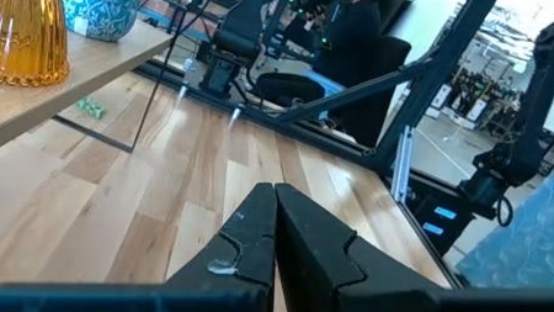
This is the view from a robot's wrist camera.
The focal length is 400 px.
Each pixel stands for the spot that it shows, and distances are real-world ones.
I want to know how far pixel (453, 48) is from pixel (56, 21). 29.2 in
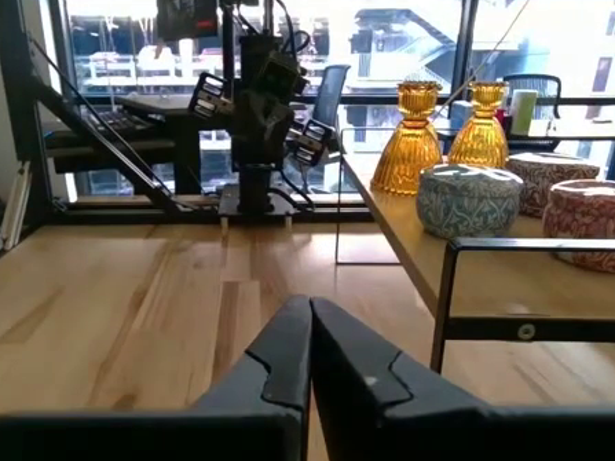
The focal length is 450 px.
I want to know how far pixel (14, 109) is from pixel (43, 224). 7.4 in
